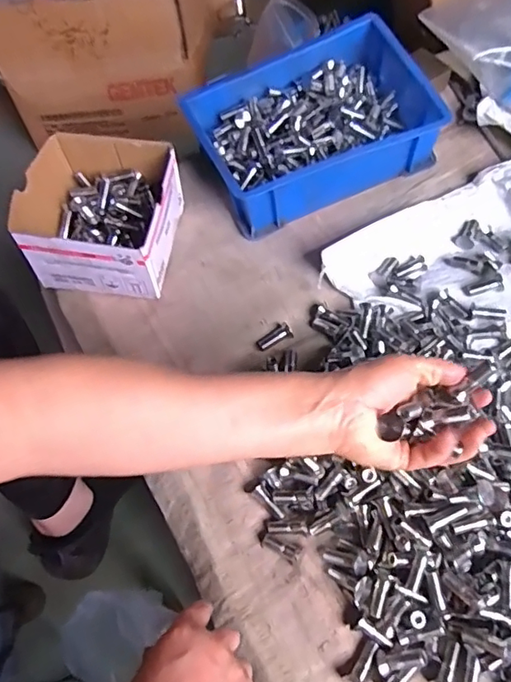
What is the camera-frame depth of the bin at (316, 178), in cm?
60.4
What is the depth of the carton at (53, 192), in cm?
56.3
